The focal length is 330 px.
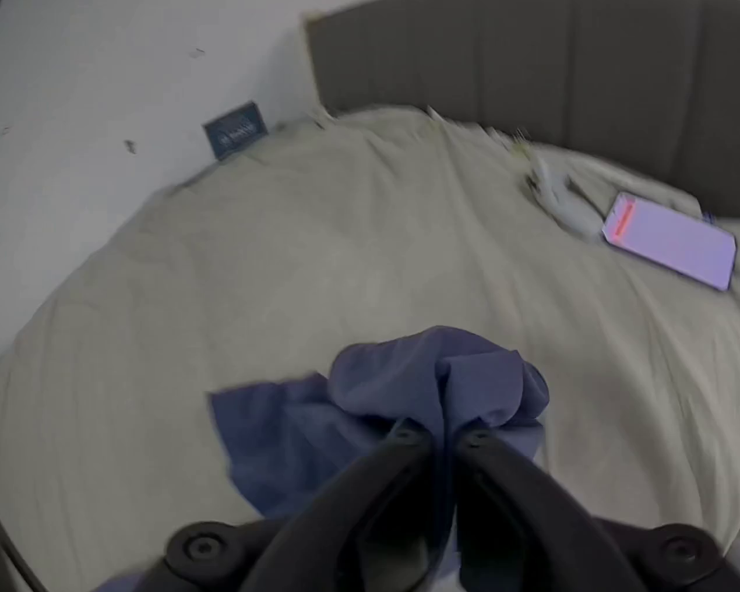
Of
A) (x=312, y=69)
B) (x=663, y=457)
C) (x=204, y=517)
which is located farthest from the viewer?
(x=312, y=69)

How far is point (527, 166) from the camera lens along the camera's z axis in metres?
0.392

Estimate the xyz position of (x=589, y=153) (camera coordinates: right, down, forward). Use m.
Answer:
(0.294, -0.197, 0.352)

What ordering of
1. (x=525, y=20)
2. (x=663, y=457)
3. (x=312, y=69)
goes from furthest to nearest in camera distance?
(x=312, y=69), (x=525, y=20), (x=663, y=457)

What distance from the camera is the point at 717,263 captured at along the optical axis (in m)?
0.205

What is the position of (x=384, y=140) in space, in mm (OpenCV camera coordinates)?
(17, -273, 543)

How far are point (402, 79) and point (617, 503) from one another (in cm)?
71.9

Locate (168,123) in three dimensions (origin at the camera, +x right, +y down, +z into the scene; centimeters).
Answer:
(-60.6, -46.1, 76.3)

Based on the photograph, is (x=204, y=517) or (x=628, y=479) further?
(x=204, y=517)

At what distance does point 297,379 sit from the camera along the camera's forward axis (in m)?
0.281

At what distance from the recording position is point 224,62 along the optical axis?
29.87 inches

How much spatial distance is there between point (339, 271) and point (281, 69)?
34.84 inches

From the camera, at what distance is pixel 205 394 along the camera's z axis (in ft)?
0.971

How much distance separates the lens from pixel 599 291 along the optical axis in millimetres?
253

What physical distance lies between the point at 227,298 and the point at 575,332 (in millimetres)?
369

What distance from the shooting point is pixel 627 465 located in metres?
0.159

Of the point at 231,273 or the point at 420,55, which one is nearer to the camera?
the point at 231,273

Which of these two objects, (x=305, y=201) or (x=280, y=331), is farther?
(x=305, y=201)

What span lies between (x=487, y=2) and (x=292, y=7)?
76.7 centimetres

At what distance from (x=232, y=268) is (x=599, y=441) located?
432 millimetres

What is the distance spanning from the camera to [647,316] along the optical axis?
0.219 meters

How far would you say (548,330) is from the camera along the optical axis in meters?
0.246

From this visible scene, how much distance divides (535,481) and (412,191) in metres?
0.399
